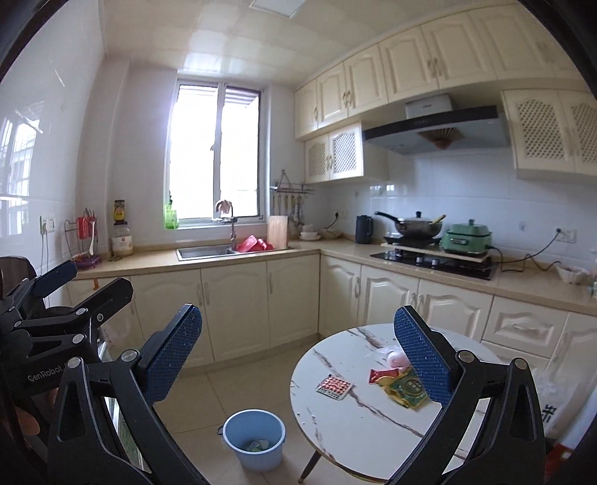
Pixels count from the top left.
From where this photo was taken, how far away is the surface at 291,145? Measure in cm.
223.4 centimeters
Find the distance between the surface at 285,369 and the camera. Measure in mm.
1471 millimeters
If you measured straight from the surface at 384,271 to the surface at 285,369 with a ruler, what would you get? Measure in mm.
969 millimeters
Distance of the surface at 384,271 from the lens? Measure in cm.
125.5 centimeters
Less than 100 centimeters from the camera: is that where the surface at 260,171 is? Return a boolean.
False
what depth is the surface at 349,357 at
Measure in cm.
55.5 centimeters
